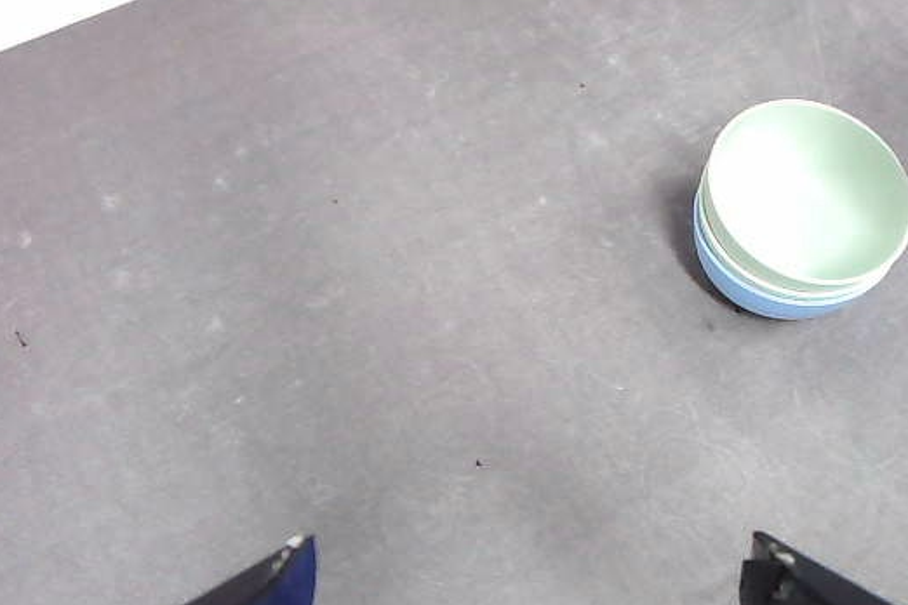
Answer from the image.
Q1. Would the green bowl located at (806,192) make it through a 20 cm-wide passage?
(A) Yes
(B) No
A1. A

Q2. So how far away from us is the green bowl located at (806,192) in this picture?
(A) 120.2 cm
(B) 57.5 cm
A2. B

